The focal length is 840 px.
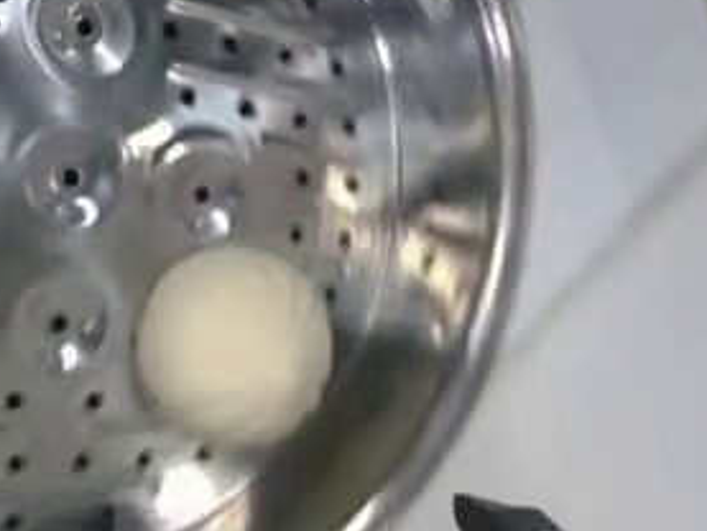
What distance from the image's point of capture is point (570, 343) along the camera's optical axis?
0.61 meters

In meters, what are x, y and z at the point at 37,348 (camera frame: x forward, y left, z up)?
(0.291, 0.114, -0.030)

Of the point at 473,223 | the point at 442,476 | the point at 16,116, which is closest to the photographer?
the point at 16,116

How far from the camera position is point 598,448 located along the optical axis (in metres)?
0.52

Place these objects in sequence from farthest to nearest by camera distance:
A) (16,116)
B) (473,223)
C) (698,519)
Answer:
(698,519)
(473,223)
(16,116)

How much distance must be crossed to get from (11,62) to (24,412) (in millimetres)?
123

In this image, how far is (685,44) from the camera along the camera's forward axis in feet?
2.29

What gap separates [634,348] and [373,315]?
0.29 metres

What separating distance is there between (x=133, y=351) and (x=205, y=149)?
0.08 m

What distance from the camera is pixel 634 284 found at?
0.63 m

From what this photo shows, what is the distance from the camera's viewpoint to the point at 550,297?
63.7 centimetres

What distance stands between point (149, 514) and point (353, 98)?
0.19 m

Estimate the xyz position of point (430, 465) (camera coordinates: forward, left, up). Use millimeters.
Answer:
(300, -26, -71)

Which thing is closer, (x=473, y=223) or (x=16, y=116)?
(x=16, y=116)

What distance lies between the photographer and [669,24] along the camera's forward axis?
2.251ft

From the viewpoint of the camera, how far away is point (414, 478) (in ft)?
0.97

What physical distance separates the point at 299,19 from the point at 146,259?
0.374 feet

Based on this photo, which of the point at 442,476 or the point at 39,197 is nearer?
the point at 39,197

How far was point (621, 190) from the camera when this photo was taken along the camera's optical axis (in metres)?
0.67

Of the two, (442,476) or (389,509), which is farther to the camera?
(442,476)

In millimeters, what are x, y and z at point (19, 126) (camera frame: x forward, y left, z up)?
(281, 115, 48)

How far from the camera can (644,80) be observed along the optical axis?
26.56 inches
